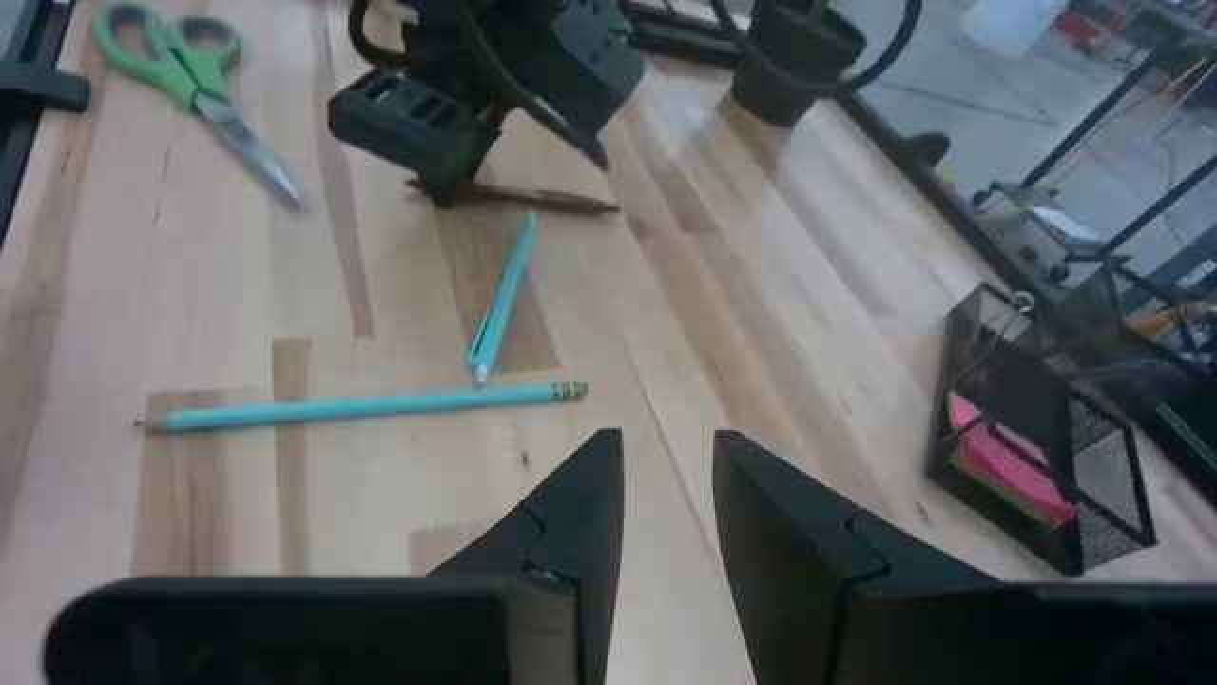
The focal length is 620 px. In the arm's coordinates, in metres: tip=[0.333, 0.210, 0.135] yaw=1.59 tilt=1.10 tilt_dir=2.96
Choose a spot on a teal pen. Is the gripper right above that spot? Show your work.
Teal pen: at (491, 332)
Going straight down, the gripper lands at: (484, 663)
Offset right in the picture ≈ -0.016 m
Offset up in the picture ≈ 0.155 m
Picture right, in the arm's axes = (cos(yaw), sin(yaw)) = (cos(1.59), sin(1.59)) = (-0.019, 1.000)
Picture up, in the arm's axes = (-sin(yaw), cos(yaw)) = (-1.000, -0.019)
Move = offset right × picture right + offset up × picture up = -0.016 × (-0.019, 1.000) + 0.155 × (-1.000, -0.019) = (-0.155, -0.019) m
New position = tip + move = (0.333, 0.210) + (-0.155, -0.019) = (0.178, 0.191) m
Length of the move = √((-0.155)² + (-0.019)²) = 0.156 m
Lined up (within 0.02 m)? 0.156 ≥ 0.02, so no
